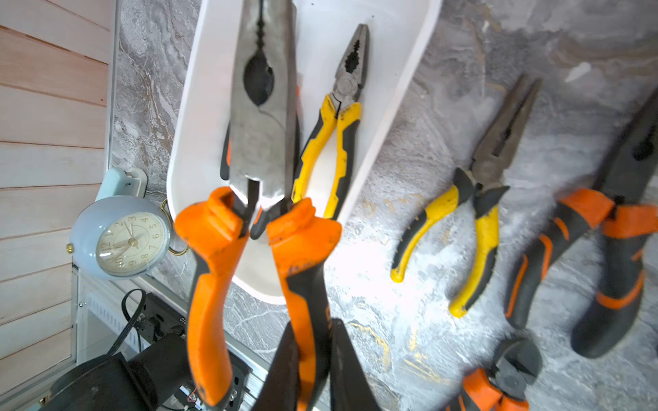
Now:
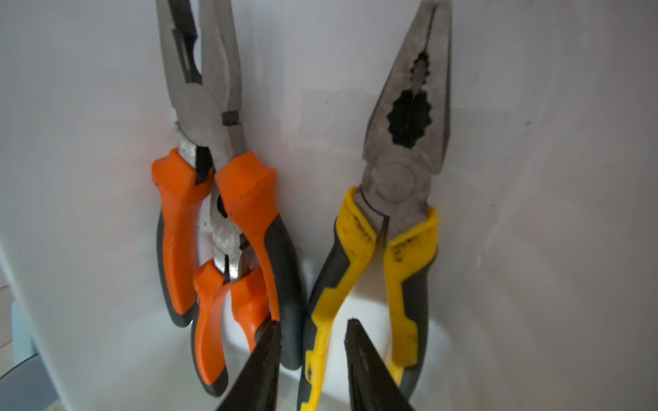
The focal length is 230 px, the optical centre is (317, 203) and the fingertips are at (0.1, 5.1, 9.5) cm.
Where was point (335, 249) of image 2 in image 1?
[318, 121]
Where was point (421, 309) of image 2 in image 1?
[350, 144]
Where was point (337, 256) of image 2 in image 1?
[319, 123]
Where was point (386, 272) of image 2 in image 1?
[337, 127]
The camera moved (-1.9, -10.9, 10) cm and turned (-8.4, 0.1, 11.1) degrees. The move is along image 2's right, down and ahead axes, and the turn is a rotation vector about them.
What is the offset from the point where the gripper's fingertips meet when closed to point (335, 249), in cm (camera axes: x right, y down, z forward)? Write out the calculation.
Match in image 1: (318, 121)
Lens distortion: small, but non-square pixels can throw off triangulation
Estimated depth ~ 8.5 cm
Right of the camera = (x - centre x) * depth / focal length = (335 - 317) * 8.5 / 230 = 0.7 cm
Down from the camera = (y - centre y) * depth / focal length = (249 - 203) * 8.5 / 230 = 1.7 cm
From the fingertips = (right, down, depth) - fingertips = (0.7, 1.7, 8.5) - (0.1, 5.1, 9.5) = (0.6, -3.4, -1.0) cm
Between the fingers? no
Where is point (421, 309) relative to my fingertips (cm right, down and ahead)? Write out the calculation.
Match in image 1: (350, 144)
Lens distortion: small
With the camera's turn undone = (350, 144) rotated by (8.4, -0.1, -11.1) degrees = (335, 101)
Parallax in y = 101 - 309 = -208 px
Pixels from centre = 101 - 203 = -102 px
Depth = (focal length * move down - pixels from centre * move ahead) / parallax = (230 * (-10.9) - (-102) * 10) / (-208) = (-2507 - (-1020)) / (-208) = -1487 / (-208) = 7.1 cm
Right of the camera ~ 3.2 cm
Down from the camera ~ 3.1 cm
From the fingertips = (right, down, depth) - fingertips = (3.2, 3.1, 7.1) - (0.1, 5.1, 9.5) = (3.1, -2.0, -2.4) cm
Between the fingers? no
